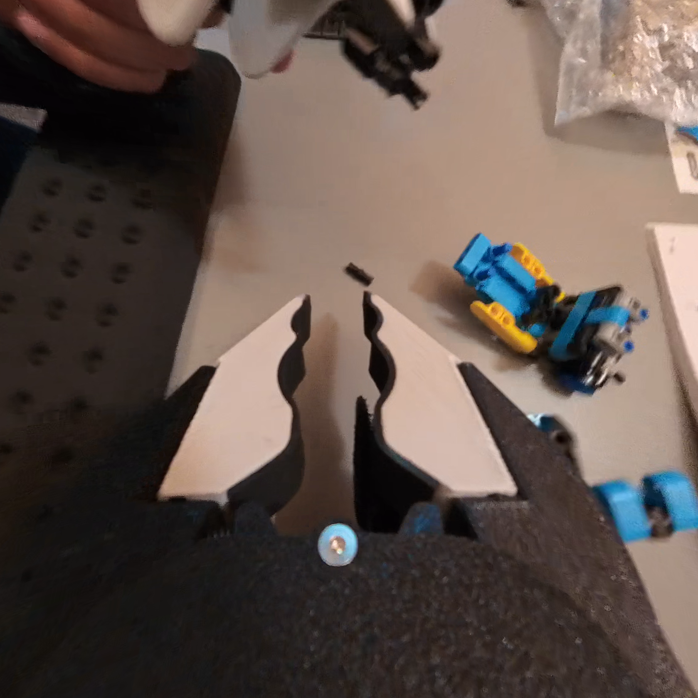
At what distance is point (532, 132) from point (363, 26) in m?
0.20

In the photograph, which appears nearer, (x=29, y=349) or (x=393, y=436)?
(x=393, y=436)

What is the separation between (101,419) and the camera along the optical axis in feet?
0.48

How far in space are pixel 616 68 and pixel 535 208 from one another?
90 mm

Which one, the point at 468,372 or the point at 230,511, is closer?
the point at 230,511

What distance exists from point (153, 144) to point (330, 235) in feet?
0.36

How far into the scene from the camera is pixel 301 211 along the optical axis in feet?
0.63

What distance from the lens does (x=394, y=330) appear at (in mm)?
109

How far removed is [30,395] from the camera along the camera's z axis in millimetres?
144

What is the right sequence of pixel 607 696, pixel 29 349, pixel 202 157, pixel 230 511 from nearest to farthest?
pixel 607 696 → pixel 230 511 → pixel 29 349 → pixel 202 157

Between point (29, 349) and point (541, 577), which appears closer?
point (541, 577)

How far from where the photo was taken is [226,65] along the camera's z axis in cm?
19.5

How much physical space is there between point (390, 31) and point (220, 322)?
0.14 m

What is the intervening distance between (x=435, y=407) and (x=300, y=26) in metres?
0.12

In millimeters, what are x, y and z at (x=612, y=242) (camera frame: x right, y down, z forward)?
(156, -64, 199)

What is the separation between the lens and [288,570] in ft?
0.17

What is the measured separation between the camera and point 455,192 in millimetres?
201

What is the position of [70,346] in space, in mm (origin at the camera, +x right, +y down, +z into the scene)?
(-127, -2, 150)

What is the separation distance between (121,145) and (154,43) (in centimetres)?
7.2

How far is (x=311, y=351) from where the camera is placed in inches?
6.92

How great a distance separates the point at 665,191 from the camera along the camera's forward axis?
20.8 cm

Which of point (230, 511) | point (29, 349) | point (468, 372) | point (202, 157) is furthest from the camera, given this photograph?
point (202, 157)

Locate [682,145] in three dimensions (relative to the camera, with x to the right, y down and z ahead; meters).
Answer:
(0.217, -0.134, 0.216)
